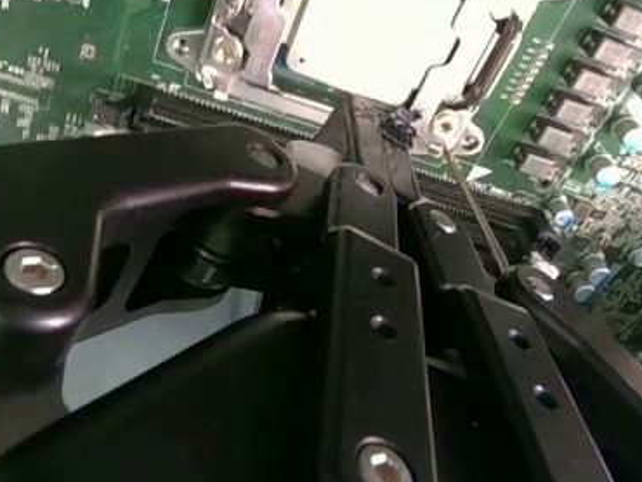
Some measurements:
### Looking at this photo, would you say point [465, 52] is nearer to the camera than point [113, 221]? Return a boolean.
False

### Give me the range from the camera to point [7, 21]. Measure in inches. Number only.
7.4

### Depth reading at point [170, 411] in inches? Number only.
2.8

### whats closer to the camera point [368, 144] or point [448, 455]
point [448, 455]

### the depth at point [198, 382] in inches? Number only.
3.0

